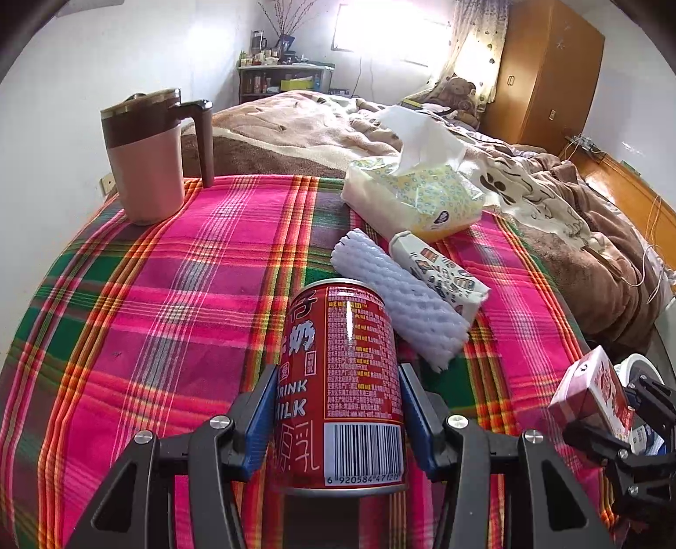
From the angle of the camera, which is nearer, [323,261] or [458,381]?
[458,381]

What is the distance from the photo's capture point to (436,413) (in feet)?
0.26

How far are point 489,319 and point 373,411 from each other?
0.16 meters

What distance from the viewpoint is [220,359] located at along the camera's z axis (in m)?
0.14

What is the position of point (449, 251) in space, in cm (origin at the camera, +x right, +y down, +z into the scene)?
(10.9, -2.4, 25.0)

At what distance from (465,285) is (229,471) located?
0.589ft

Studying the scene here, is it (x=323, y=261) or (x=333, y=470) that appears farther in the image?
(x=323, y=261)

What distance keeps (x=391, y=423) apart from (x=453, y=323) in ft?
0.28

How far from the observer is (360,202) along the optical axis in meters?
0.25

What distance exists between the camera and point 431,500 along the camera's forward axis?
9.7cm

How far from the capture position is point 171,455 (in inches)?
2.23

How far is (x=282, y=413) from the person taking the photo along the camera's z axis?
86 mm

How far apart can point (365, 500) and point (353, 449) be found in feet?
0.20

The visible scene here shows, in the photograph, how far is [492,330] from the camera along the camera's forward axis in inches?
7.24

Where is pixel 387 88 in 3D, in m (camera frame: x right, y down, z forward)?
(0.441, -1.732, 2.038)

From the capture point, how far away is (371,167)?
241 millimetres

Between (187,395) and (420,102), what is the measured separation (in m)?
2.52

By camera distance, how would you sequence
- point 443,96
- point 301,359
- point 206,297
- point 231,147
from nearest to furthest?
point 301,359 < point 206,297 < point 231,147 < point 443,96

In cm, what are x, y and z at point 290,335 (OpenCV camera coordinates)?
(-2.0, 2.5, 10.8)

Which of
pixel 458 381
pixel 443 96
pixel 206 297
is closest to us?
pixel 458 381

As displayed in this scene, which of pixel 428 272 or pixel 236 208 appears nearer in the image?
pixel 428 272

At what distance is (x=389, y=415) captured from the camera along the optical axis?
0.08 m

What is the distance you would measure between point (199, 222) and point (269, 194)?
8.1 centimetres
